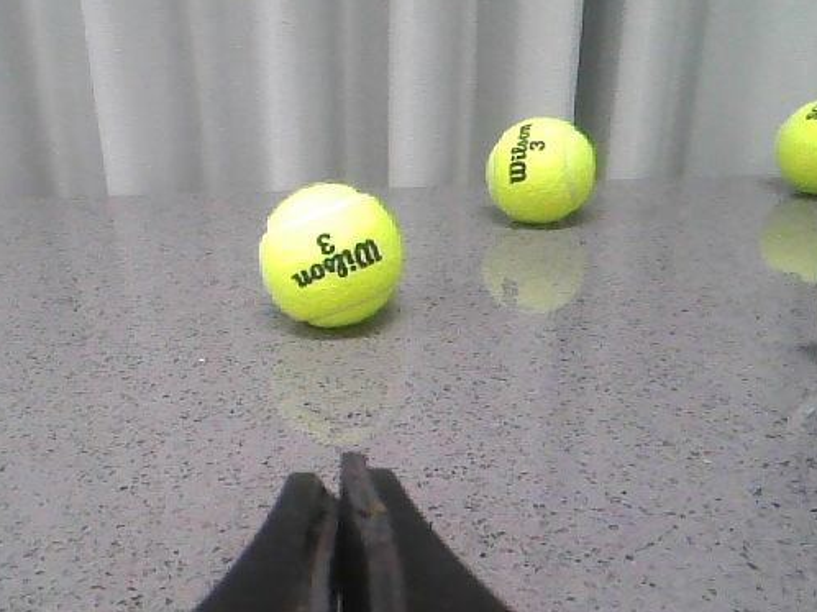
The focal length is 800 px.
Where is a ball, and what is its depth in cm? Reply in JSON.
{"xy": [328, 250], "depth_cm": 35.8}
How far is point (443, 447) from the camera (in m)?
0.289
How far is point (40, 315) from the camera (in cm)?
42.6
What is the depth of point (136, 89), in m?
0.628
